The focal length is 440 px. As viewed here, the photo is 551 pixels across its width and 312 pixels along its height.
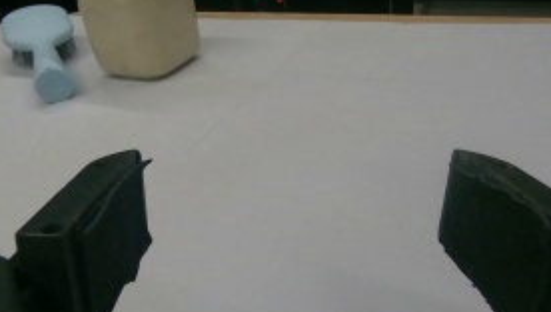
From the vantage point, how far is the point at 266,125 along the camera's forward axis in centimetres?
29.5

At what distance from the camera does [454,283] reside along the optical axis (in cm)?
17.2

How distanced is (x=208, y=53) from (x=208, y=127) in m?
0.16

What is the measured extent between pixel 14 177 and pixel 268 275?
0.19 m

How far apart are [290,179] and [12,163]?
18.9 cm

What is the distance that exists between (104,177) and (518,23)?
0.45m

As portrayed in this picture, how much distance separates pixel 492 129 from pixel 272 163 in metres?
0.13

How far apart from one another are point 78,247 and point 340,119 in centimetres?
24.1

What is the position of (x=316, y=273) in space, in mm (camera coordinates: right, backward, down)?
(17, -182, 49)

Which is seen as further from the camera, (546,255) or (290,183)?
(290,183)

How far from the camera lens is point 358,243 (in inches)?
7.69

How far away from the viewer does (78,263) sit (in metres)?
0.07

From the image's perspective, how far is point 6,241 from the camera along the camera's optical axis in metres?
0.22

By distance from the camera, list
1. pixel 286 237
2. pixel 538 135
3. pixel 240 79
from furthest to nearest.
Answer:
1. pixel 240 79
2. pixel 538 135
3. pixel 286 237

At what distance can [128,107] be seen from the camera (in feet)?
1.12

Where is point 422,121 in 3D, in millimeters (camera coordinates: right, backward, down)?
(93, -280, -22)

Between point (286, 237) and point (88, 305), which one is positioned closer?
point (88, 305)

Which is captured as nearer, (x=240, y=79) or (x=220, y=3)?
(x=240, y=79)

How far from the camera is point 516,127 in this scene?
26.4 cm

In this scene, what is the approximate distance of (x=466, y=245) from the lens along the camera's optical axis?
0.09 m

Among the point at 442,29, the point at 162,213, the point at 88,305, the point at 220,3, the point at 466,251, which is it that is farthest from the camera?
the point at 220,3

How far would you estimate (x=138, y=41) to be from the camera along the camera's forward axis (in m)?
0.36

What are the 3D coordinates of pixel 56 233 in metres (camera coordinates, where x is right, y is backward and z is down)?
(-0.033, -0.064, 0.012)
